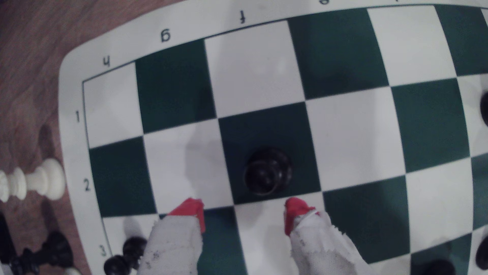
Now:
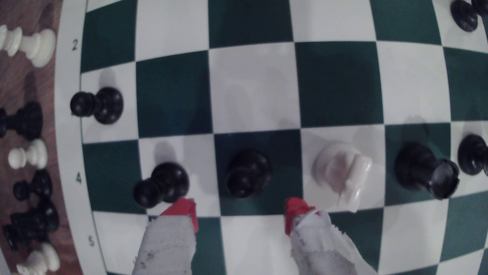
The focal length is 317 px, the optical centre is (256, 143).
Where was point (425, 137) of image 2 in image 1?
[447, 252]
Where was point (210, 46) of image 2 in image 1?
[234, 203]
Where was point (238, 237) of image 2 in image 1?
out of view
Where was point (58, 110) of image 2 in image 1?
[86, 247]
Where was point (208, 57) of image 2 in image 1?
[234, 214]
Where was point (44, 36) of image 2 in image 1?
[48, 171]
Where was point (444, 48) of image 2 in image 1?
[473, 159]
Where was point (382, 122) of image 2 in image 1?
[408, 252]
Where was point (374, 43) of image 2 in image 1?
[404, 177]
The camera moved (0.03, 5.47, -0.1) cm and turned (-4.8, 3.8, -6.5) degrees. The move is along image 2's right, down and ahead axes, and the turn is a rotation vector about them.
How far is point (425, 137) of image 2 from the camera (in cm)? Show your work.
Same point in image 1: (447, 252)
Lens distortion: too large to triangulate
Depth by eye ≈ 12.4 cm
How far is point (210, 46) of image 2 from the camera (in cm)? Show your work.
Same point in image 1: (234, 203)
Lens distortion: too large to triangulate
Depth by eye ≈ 13.1 cm
